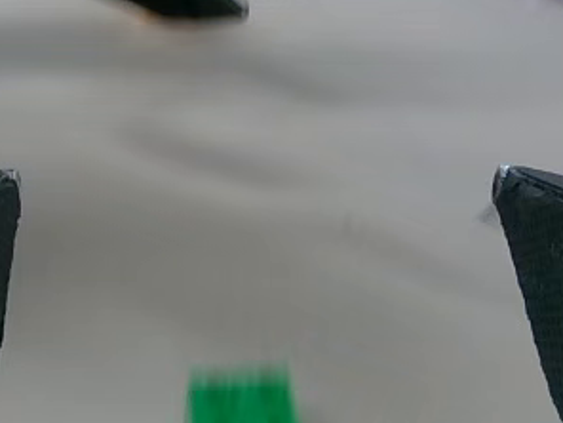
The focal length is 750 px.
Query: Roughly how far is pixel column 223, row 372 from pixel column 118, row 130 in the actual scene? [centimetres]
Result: Estimated: 14.8 centimetres.
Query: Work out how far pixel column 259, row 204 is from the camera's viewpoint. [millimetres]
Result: I'd say 339 millimetres.
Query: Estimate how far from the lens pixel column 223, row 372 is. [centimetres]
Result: It's roughly 26.8 centimetres from the lens.
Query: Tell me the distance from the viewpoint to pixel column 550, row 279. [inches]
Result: Looks like 3.7 inches.
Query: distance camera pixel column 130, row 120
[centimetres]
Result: Its depth is about 37.1 centimetres.
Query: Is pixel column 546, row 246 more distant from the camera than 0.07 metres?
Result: Yes
